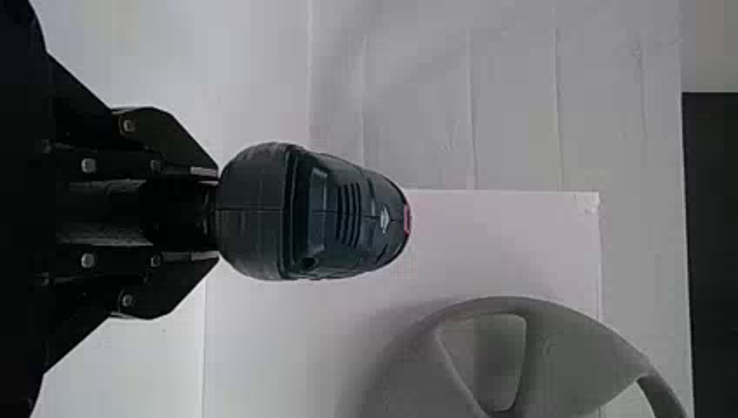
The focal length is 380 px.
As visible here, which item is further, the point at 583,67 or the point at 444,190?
the point at 583,67

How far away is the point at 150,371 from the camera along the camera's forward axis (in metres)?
0.287

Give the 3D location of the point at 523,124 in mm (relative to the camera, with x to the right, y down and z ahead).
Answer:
(411, -231, 994)

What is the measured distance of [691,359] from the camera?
3.316 feet

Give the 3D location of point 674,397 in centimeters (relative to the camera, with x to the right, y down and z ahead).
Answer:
(25.0, 15.2, 30.4)

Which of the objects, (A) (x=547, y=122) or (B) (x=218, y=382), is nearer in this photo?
(B) (x=218, y=382)

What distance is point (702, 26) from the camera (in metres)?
1.043

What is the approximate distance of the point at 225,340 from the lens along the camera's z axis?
1.239ft

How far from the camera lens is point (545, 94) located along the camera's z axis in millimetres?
1001

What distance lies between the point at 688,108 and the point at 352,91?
0.930m

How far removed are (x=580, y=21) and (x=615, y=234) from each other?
1.914 feet

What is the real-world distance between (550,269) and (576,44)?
0.899 metres

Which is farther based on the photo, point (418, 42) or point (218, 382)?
point (418, 42)

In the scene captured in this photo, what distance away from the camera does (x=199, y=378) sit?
1.212ft

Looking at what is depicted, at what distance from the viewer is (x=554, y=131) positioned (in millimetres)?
995

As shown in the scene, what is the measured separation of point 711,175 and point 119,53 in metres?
1.353

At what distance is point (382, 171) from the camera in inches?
38.49

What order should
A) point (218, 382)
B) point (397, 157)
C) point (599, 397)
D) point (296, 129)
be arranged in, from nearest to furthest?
point (599, 397)
point (218, 382)
point (296, 129)
point (397, 157)

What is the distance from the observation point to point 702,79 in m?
1.036

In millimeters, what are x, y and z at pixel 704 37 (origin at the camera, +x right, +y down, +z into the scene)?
(937, -486, 1041)

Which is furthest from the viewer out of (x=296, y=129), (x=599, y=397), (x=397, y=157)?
(x=397, y=157)

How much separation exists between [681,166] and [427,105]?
0.703 metres

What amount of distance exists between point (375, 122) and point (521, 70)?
1.377ft
